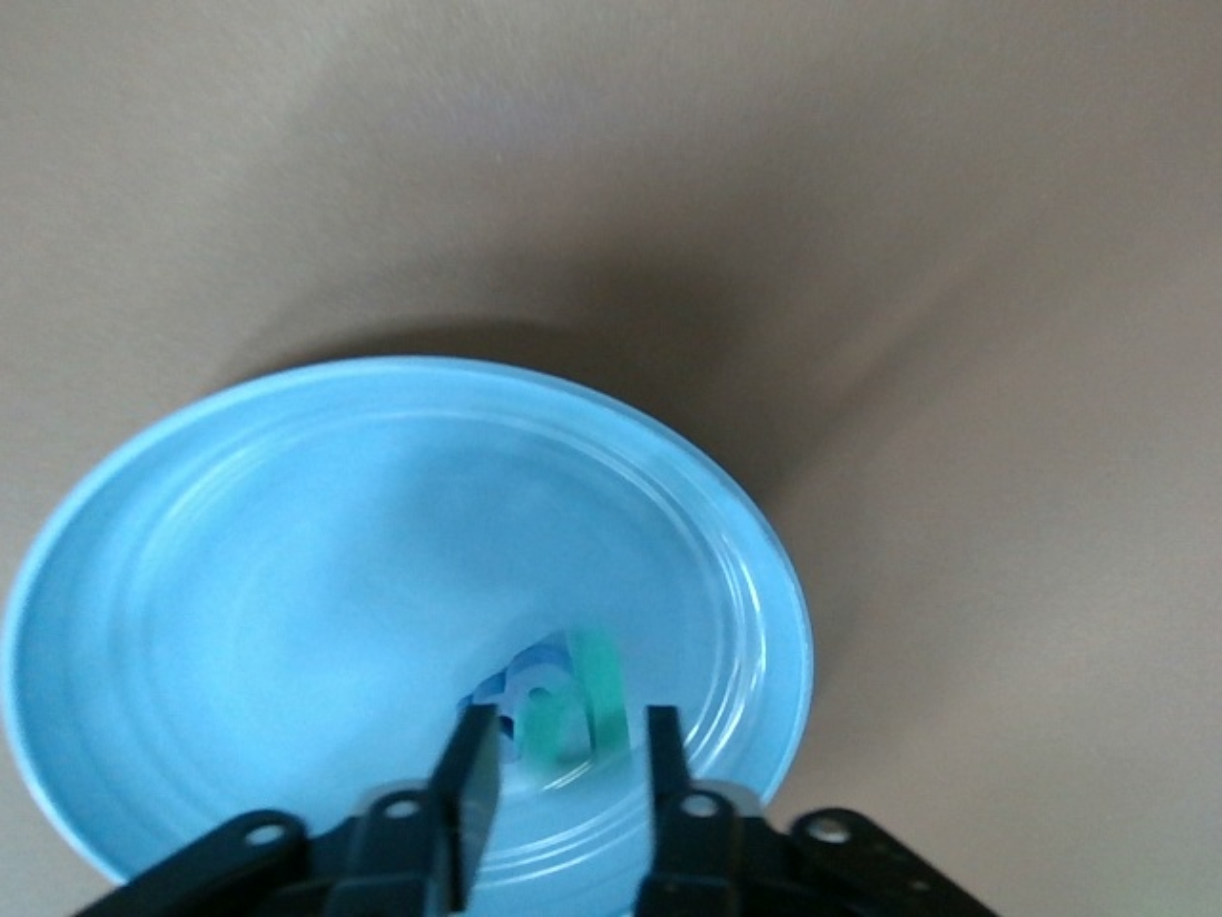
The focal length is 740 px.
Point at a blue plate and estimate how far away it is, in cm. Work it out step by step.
Location: (260, 610)
Endpoints: (15, 591), (813, 671)
Span in pixels = √((813 - 15)² + (671 - 591)²) = 802 px
Real span ≈ 18.5 cm
Distance from the camera = focal length × real span / span in pixels = 740 × 18.5 / 802 = 17.1 cm
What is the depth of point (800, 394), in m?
0.190
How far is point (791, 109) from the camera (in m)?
0.161
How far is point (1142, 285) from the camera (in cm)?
19.0
